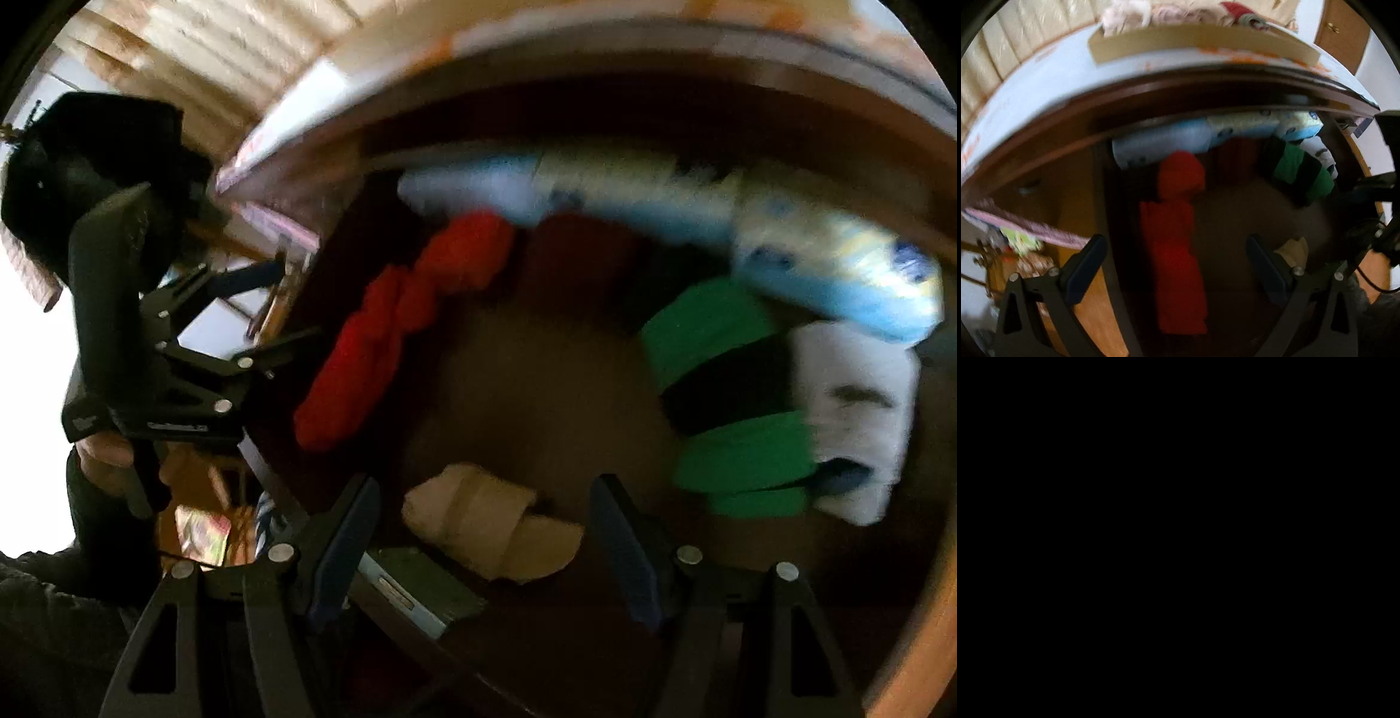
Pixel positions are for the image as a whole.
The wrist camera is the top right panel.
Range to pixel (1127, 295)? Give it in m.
Around 0.117 m

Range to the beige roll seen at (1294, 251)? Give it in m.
Around 0.164 m

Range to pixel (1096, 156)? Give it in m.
Around 0.164 m

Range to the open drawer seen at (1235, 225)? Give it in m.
Around 0.210 m

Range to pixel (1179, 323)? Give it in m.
Around 0.120 m

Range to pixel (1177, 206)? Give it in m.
Around 0.180 m

